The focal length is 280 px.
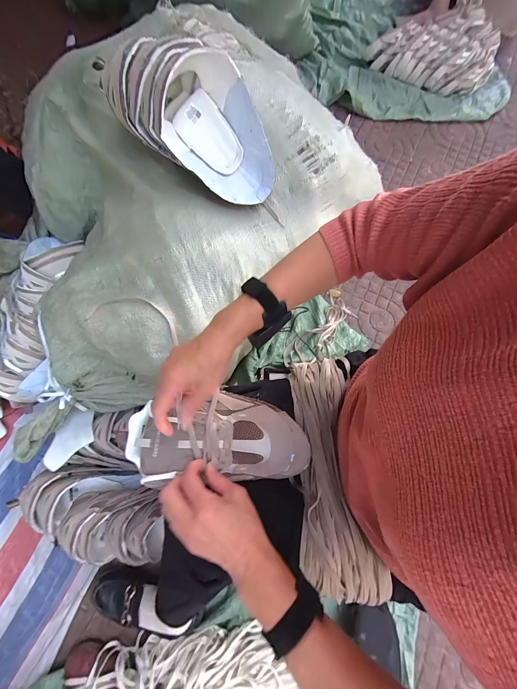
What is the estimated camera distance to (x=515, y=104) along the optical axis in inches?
46.54

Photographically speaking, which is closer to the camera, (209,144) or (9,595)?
(209,144)

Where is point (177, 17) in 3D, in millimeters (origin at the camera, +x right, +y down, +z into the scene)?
(-173, -696, 589)

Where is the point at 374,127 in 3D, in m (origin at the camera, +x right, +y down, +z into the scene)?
(0.486, -0.914, 1.163)

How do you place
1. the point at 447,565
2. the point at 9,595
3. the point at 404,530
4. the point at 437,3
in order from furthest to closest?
the point at 437,3 → the point at 9,595 → the point at 404,530 → the point at 447,565

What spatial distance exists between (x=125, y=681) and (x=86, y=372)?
25.59 inches

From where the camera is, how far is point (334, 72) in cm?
112.2

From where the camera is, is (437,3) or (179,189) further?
(437,3)

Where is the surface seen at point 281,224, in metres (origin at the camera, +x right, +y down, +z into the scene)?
(0.049, -0.258, 0.592)

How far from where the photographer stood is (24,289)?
26.74 inches

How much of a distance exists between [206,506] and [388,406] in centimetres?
21.8

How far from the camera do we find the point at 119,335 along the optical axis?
500 millimetres

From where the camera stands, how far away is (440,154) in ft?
3.591

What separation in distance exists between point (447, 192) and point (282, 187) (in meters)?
0.422

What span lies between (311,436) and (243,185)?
496 millimetres

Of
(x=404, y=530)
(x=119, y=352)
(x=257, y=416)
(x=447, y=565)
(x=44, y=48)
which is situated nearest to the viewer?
(x=447, y=565)

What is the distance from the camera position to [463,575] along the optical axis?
0.568ft

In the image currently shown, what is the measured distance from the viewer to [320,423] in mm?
413

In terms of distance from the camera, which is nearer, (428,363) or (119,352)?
(428,363)

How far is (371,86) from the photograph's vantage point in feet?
3.749

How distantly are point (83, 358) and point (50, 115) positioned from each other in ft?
1.822

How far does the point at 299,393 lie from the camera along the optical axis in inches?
17.25

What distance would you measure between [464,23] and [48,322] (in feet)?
5.768
